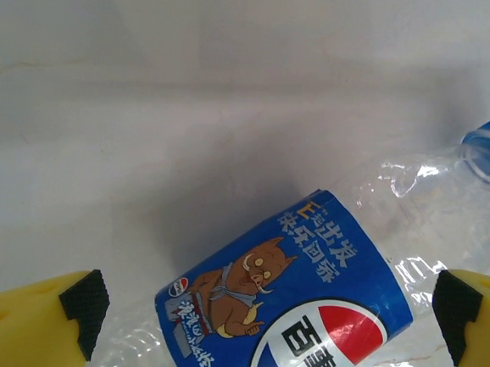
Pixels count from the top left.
<question>In the image from the wrist camera, what shift lines the gripper up on the blue label?</question>
<answer>Correction is 1.1 cm to the right and 1.4 cm down.</answer>
<question>Could you estimate how far the blue label is from the camera?</question>
<answer>About 11.0 cm.</answer>
